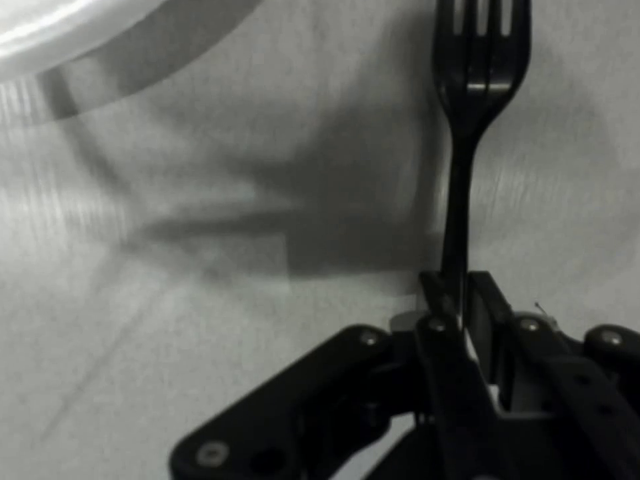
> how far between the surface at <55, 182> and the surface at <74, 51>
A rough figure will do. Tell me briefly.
Around 5 cm, point to point.
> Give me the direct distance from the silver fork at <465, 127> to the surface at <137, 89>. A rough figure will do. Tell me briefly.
About 10 cm apart.
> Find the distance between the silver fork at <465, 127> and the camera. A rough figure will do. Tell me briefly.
Depth: 15 cm.
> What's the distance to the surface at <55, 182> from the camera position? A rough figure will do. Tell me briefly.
14 cm or so.
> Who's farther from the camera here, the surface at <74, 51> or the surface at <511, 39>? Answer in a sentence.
The farther one is the surface at <511, 39>.
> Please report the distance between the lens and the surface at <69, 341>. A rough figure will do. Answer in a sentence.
Its depth is about 16 cm.
